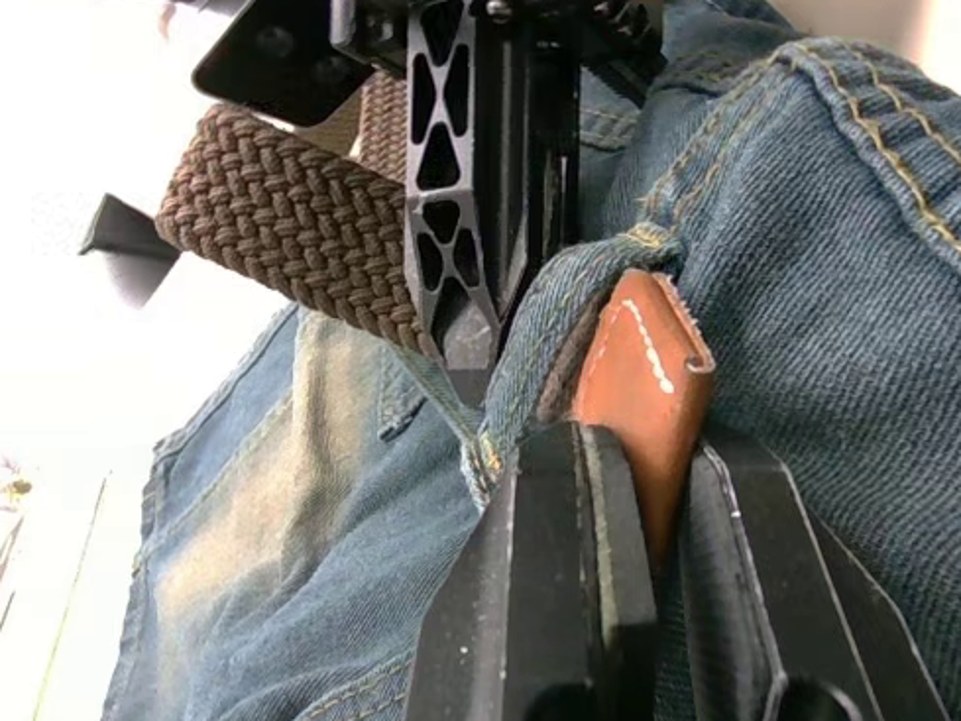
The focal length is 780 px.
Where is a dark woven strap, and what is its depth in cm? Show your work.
Position in the image: (280, 211)
Opposite edges: (283, 291), (343, 160)
Span in the image = sqrt((343 - 283)^2 + (291 - 160)^2) = 144 px
Real span: about 3.0 cm
Distance from the camera = focal length * real span / span in the image = 780 * 3.0 / 144 = 16.2 cm
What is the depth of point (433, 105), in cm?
14.2
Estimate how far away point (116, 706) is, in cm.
34.9
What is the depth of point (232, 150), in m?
0.158
